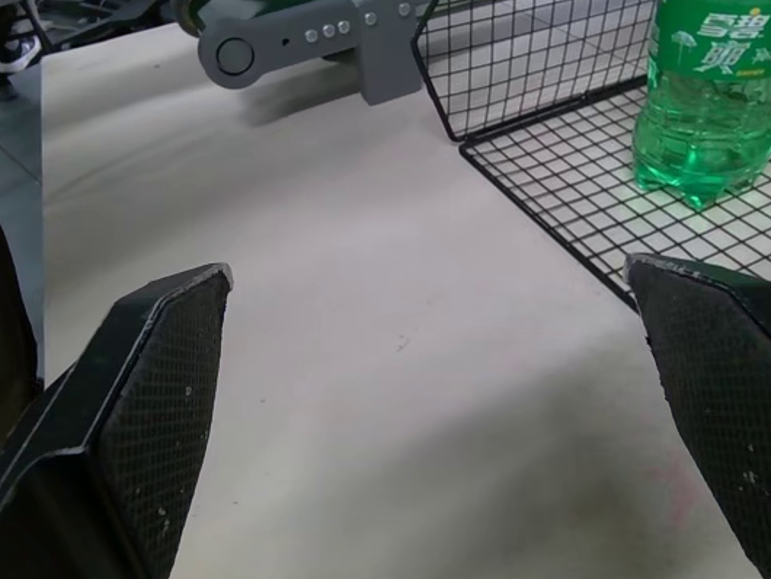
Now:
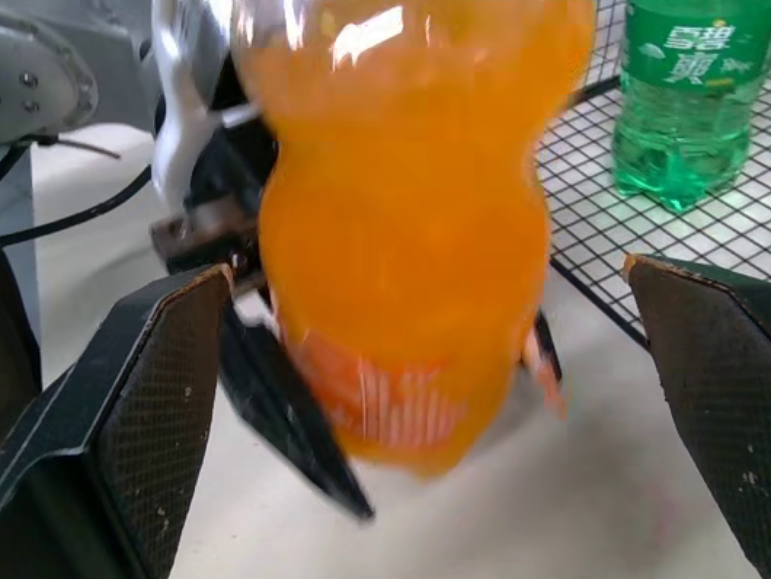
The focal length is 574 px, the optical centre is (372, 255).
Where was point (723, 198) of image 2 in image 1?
[743, 197]
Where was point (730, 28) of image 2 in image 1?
[766, 17]
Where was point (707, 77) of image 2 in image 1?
[738, 67]
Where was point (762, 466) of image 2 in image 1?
on the gripper
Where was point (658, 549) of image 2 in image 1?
[676, 531]
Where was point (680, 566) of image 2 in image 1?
[699, 549]
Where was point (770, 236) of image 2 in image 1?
out of view
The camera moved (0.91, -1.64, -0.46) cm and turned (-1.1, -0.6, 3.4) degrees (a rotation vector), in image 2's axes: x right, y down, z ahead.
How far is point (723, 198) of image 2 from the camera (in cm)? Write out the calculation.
Same point in image 1: (743, 197)
Lens distortion: small
Corrected for the turn = (743, 197) rotated by (1.1, 0.6, -3.4) degrees = (748, 163)
Shift in y = 163 - 198 = -35 px
Pixels from centre = 163 - 255 = -92 px
Depth = (focal length * move down - pixels from centre * move ahead) / shift = (574 * (-1.64) - (-92) * (-0.46)) / (-35) = (-941.36 - 42.32) / (-35) = -983.68 / (-35) = 28.1 cm
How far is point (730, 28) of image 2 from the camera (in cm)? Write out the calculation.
Same point in image 1: (766, 17)
Lens distortion: small
Corrected for the turn = (766, 17) rotated by (1.1, 0.6, -3.4) degrees = (763, -21)
Shift in y = -21 - 28 = -49 px
Pixels from centre = -21 - 255 = -276 px
Depth = (focal length * move down - pixels from centre * move ahead) / shift = (574 * (-1.64) - (-276) * (-0.46)) / (-49) = (-941.36 - 126.96) / (-49) = -1068.32 / (-49) = 21.8 cm
